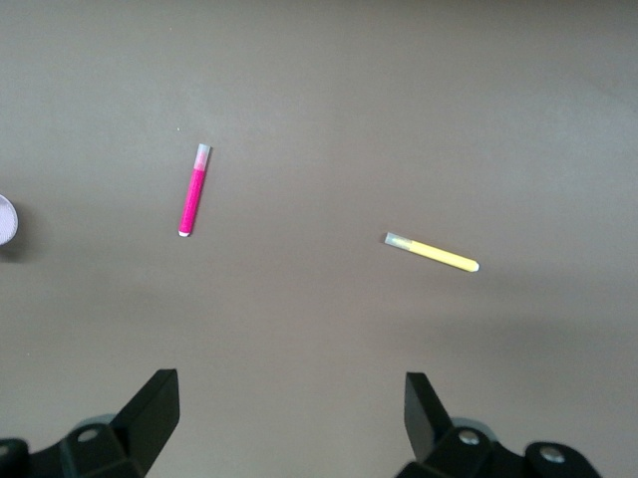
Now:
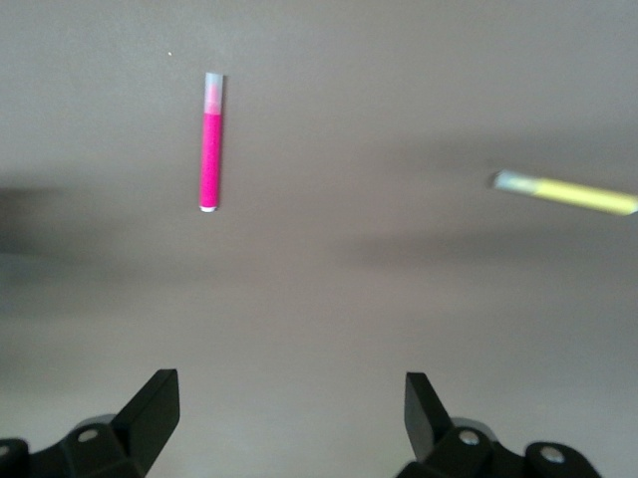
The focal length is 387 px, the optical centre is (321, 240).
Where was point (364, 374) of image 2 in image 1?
[284, 383]
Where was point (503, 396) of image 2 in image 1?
[393, 414]
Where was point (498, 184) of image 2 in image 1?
[386, 240]
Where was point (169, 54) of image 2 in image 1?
[178, 129]
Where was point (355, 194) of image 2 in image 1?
[289, 236]
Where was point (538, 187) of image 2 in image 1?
[412, 245]
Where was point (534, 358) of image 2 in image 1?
hidden
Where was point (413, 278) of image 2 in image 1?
[326, 304]
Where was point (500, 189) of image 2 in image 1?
[388, 244]
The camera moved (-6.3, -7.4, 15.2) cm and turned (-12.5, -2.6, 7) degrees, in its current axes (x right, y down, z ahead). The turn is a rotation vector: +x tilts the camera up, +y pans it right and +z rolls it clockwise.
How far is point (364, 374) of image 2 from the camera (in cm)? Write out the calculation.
Match in image 1: (284, 383)
Lens distortion: small
Corrected for the turn = (284, 383) rotated by (12.5, 2.6, -7) degrees = (315, 295)
Disparity in y = 295 - 374 = -79 px
Pixels from centre = 295 - 240 = 55 px
Depth = (focal length * move down - pixels from centre * move ahead) / disparity = (387 * (-7.4) - 55 * 15.2) / (-79) = (-2863.8 - 836) / (-79) = -3699.8 / (-79) = 46.8 cm
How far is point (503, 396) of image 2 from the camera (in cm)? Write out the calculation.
Match in image 1: (393, 414)
Lens distortion: small
Corrected for the turn = (393, 414) rotated by (12.5, 2.6, -7) degrees = (421, 311)
Disparity in y = 311 - 396 = -85 px
Pixels from centre = 311 - 240 = 71 px
Depth = (focal length * move down - pixels from centre * move ahead) / disparity = (387 * (-7.4) - 71 * 15.2) / (-85) = (-2863.8 - 1079.2) / (-85) = -3943 / (-85) = 46.4 cm
